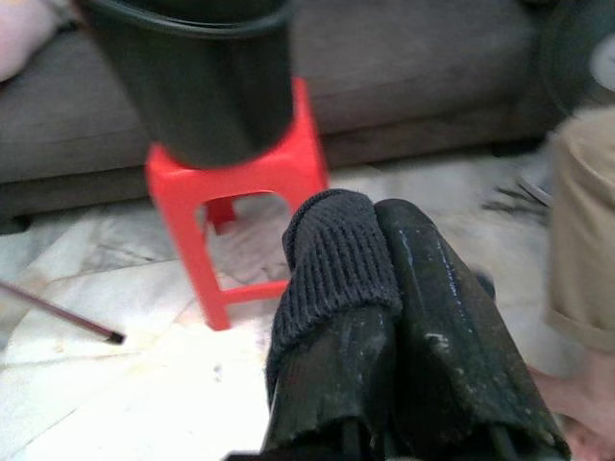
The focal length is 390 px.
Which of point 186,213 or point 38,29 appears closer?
point 186,213

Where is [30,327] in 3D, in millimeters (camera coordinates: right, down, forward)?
(-696, 253, 973)

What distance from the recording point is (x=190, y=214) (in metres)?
0.65

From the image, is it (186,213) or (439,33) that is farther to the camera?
(439,33)

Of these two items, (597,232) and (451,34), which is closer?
(597,232)

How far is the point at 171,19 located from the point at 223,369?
2.231ft

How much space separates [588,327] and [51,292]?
118.1 cm

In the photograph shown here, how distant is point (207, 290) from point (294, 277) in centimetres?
76.5

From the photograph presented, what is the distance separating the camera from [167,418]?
786mm

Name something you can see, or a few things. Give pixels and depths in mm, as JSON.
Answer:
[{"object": "ribbed dark sleeve", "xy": [331, 279], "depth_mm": 61}]

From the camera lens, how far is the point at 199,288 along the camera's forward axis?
0.79m

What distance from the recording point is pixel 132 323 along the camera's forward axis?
0.94 metres

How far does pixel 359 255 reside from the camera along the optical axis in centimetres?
6.4

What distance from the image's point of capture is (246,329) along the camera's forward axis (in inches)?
34.98

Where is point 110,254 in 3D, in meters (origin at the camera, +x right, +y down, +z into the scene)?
(-0.558, 0.078, 1.104)

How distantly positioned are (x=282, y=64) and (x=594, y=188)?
1.359ft

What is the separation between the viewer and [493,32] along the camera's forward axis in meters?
0.84

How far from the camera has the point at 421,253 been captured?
0.06 meters
